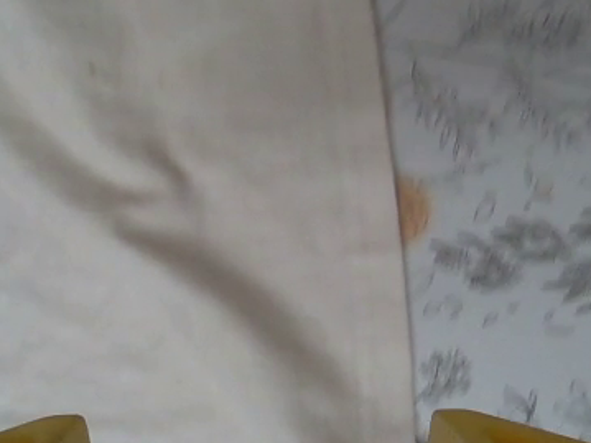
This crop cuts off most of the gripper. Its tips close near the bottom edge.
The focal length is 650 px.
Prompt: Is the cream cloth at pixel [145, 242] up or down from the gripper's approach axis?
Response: Move down.

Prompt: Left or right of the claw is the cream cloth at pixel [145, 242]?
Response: Left, as far as I can tell.

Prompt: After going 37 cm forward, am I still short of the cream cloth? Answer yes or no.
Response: No.

